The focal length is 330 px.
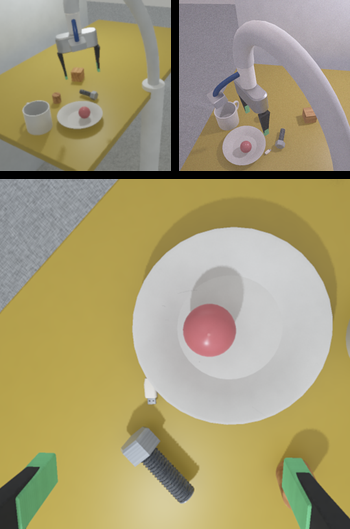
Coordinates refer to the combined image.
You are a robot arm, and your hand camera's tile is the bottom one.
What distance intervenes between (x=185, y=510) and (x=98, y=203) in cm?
29.9

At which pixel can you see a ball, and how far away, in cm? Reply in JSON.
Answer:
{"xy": [209, 330], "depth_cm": 24.1}

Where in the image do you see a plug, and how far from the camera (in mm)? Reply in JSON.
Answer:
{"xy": [150, 392], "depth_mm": 299}

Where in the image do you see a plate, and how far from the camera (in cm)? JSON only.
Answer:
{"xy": [262, 312], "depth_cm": 27.4}

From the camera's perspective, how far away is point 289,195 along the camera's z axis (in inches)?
10.08

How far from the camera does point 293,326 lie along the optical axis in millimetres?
270

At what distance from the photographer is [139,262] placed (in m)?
0.283

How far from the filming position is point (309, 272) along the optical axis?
24.7 centimetres

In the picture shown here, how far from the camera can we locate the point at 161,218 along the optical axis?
10.72 inches

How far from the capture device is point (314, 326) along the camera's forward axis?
0.850 feet

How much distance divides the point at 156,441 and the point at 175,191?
215mm

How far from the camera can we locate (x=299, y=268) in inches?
9.79

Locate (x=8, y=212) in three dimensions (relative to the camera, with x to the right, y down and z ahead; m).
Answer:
(-0.575, -0.491, 1.159)

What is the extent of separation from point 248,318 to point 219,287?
36 mm

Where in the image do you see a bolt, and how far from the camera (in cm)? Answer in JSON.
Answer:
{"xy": [156, 463], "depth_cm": 29.8}

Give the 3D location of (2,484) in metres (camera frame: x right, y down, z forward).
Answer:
(-0.181, 0.136, 0.351)

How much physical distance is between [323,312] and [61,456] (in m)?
0.281

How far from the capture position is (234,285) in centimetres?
27.3
